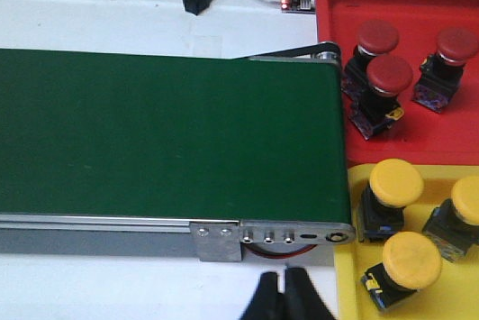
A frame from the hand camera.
From the image, the width of the yellow cap located at x=395, y=180 is estimated at 3.7 cm.
The red button located at x=377, y=36 measures 3.5 cm across.
